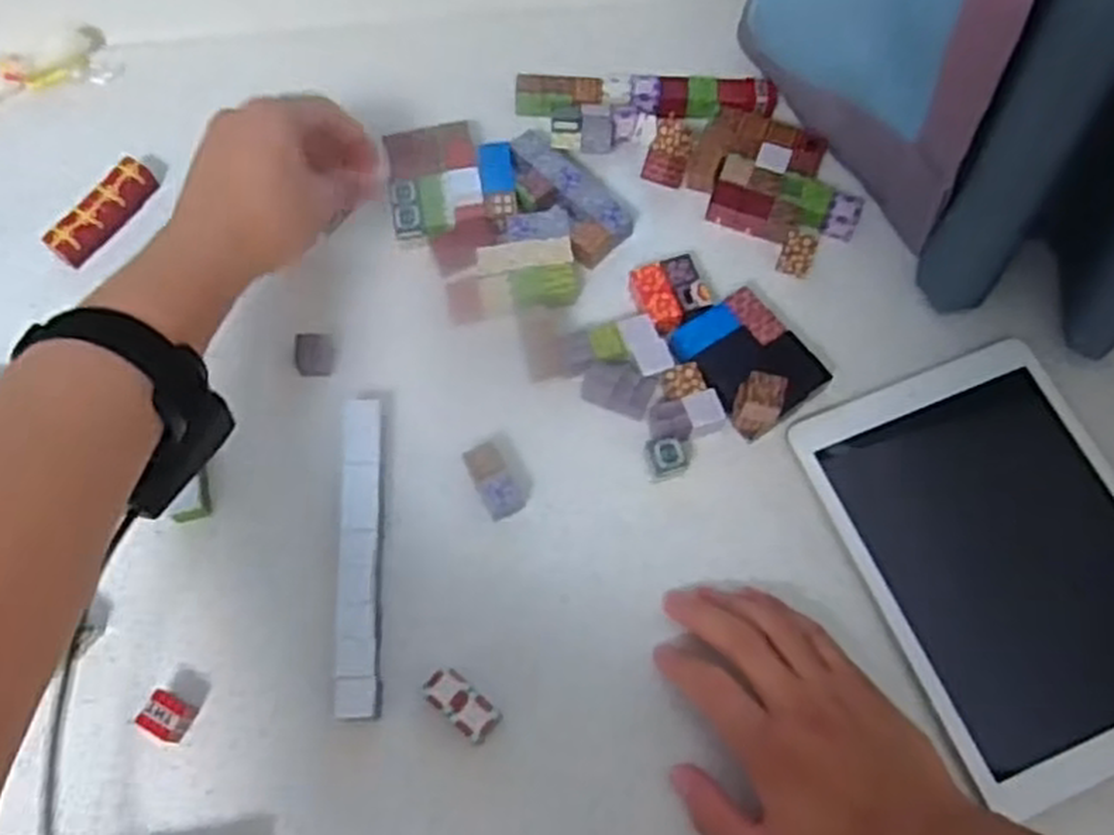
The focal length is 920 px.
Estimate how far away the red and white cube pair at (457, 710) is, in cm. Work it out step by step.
Edges: (430, 675), (491, 731)
True size: about 4.4 cm
Apparent size = sqrt((491 - 430)^2 + (731 - 675)^2) = 83 px
Depth = focal length * true size / apparent size = 920 * 4.4 / 83 = 48.8 cm
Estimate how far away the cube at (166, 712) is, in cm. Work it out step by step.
Edges: (145, 703), (187, 731)
True size: about 2.7 cm
Apparent size = sqrt((187 - 145)^2 + (731 - 703)^2) = 50 px
Depth = focal length * true size / apparent size = 920 * 2.7 / 50 = 49.7 cm
